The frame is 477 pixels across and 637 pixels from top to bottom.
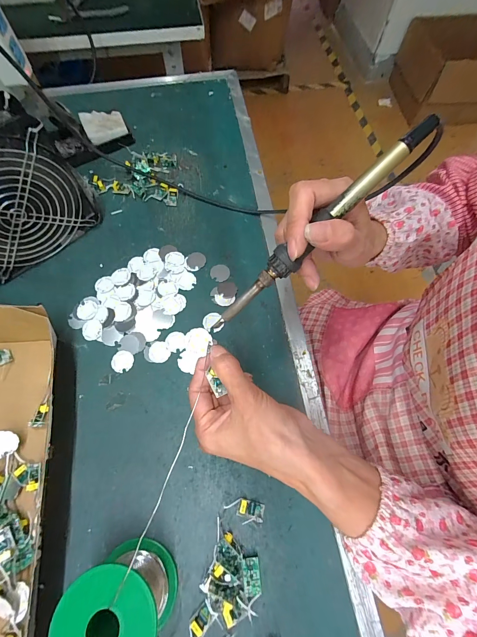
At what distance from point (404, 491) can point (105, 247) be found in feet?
1.352

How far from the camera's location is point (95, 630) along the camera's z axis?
0.195 meters

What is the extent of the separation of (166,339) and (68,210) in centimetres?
19.7

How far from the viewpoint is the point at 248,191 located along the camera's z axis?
0.431m

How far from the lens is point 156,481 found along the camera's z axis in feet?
0.943

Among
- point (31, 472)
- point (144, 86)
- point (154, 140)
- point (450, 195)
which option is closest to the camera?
point (31, 472)

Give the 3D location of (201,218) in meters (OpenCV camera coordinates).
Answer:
(-0.052, -0.138, 0.413)

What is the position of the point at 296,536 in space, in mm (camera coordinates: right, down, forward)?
(53, 201, 273)

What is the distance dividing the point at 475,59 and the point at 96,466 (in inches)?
84.65

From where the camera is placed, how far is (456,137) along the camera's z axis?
1.577m

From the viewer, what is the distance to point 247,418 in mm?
214

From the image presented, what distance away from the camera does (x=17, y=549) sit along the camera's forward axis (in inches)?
9.93

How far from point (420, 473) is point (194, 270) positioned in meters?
0.359

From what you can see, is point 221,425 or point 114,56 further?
point 114,56

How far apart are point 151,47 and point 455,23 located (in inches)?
70.63

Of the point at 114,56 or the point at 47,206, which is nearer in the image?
the point at 47,206

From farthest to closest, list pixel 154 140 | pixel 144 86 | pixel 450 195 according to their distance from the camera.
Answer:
1. pixel 144 86
2. pixel 154 140
3. pixel 450 195

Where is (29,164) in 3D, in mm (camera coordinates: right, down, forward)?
(-208, -154, 296)

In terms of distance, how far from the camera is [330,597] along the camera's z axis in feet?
0.849

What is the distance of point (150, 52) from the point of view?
2.112ft

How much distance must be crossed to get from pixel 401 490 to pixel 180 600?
0.206m

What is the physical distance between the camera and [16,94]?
0.455 meters
